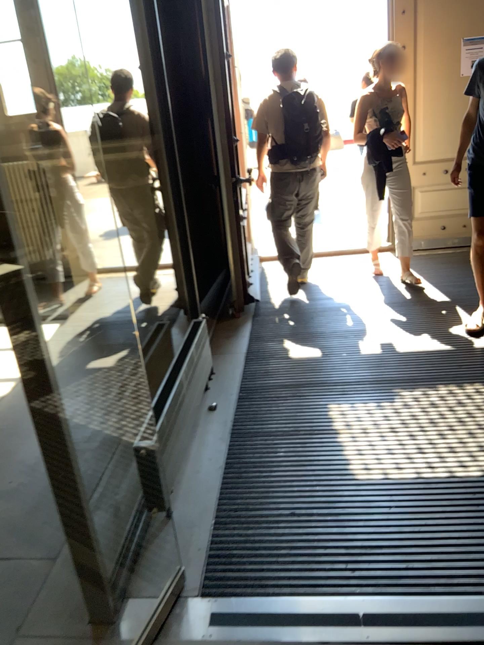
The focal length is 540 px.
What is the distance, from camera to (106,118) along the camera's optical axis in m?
3.60

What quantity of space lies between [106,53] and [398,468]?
3.15 m

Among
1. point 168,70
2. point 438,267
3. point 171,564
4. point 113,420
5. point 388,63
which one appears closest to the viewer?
point 171,564

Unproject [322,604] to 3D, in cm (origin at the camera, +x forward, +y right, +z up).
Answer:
(164, 25, -88)

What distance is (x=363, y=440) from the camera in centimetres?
240

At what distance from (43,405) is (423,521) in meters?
1.37

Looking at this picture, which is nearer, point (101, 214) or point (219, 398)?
point (219, 398)

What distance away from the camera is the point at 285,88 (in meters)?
3.93

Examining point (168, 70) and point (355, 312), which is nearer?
point (355, 312)

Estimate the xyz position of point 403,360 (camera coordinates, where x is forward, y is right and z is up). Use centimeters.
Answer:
(307, 92, -25)

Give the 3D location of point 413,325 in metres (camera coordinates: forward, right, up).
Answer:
(3.50, 1.12, -0.06)

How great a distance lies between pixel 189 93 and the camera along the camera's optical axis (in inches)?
165

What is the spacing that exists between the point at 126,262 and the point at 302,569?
277 centimetres

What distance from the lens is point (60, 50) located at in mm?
3578

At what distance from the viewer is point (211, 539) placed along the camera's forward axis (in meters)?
1.94

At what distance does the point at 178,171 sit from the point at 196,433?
5.16 ft

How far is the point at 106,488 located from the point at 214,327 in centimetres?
174

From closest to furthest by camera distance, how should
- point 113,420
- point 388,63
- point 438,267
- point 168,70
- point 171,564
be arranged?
1. point 171,564
2. point 113,420
3. point 388,63
4. point 168,70
5. point 438,267

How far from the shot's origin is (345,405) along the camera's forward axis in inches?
106

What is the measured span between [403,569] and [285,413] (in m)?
1.06

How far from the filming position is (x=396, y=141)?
4.08 meters

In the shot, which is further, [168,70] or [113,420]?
[168,70]

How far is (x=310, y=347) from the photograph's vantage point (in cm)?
333
